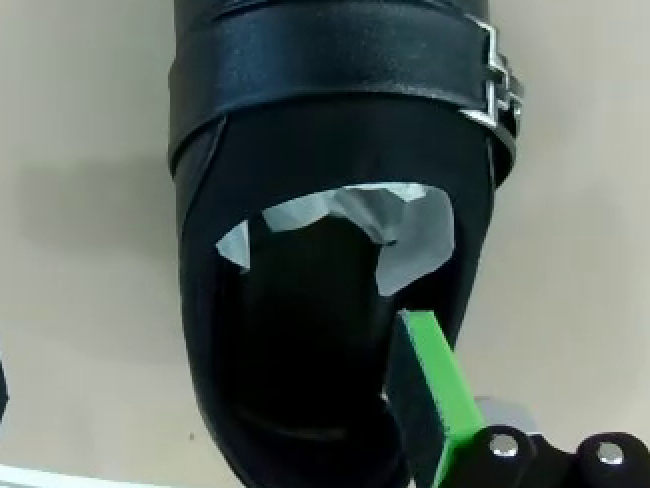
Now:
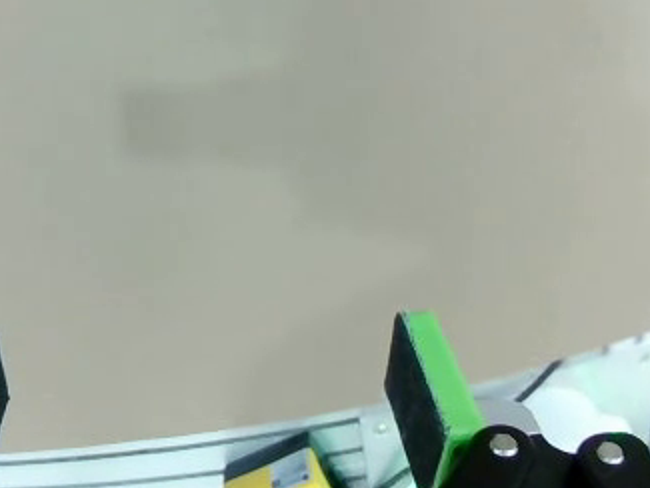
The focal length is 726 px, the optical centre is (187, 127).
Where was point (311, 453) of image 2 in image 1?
out of view
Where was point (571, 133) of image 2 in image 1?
out of view
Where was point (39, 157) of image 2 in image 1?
out of view
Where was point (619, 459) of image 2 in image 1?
on the gripper
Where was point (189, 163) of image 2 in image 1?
out of view
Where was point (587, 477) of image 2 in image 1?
on the gripper
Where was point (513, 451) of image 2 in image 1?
on the gripper
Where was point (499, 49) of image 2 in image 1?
out of view
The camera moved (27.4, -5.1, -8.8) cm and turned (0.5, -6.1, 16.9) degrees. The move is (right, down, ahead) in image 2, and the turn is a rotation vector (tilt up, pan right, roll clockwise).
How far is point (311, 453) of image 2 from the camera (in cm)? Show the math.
Same point in image 1: out of view, so can't triangulate
Depth ≈ 47.1 cm
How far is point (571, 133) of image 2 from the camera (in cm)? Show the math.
Same point in image 1: out of view, so can't triangulate
Depth ≈ 28.1 cm
